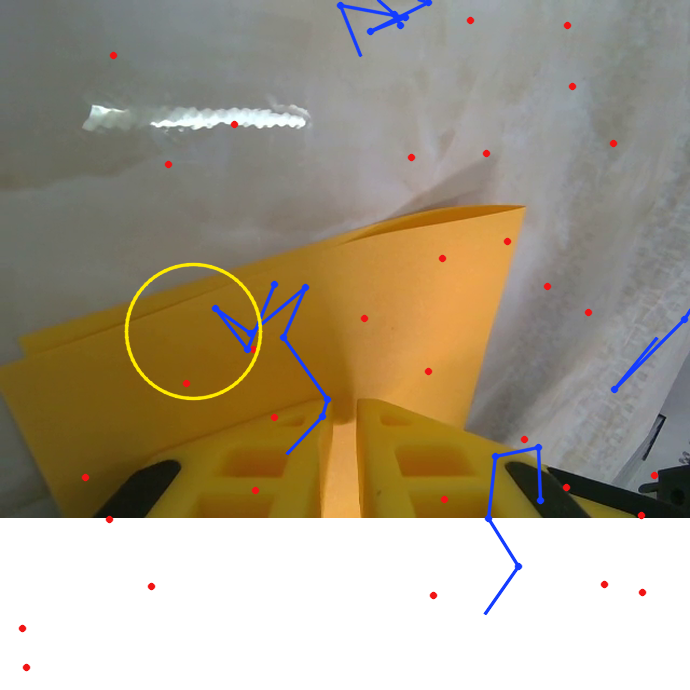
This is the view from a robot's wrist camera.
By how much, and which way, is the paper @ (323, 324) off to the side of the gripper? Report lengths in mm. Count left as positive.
3
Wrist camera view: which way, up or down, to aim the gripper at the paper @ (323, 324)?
up
